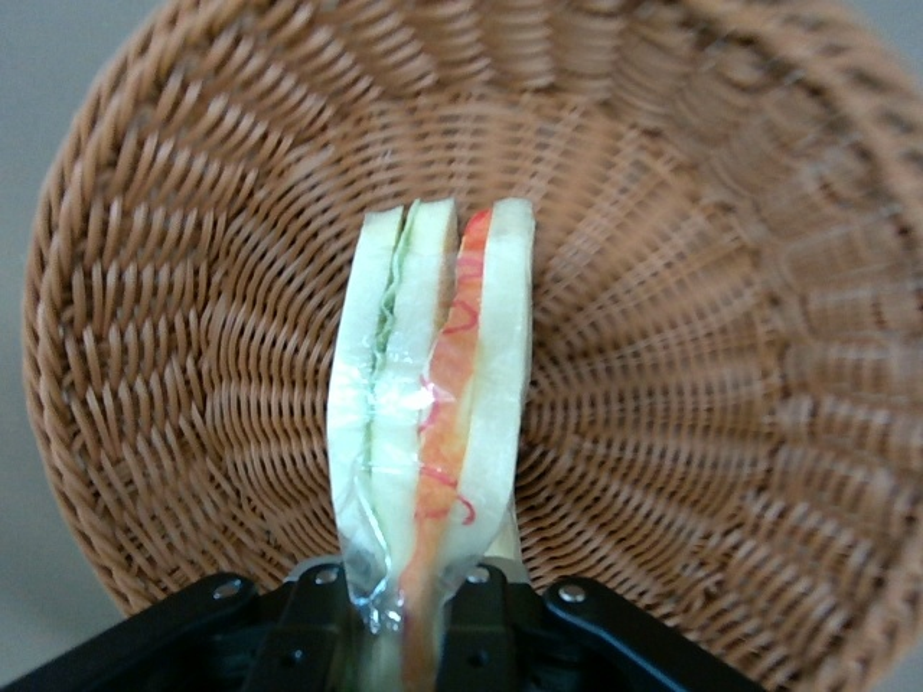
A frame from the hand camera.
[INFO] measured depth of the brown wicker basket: 20 cm
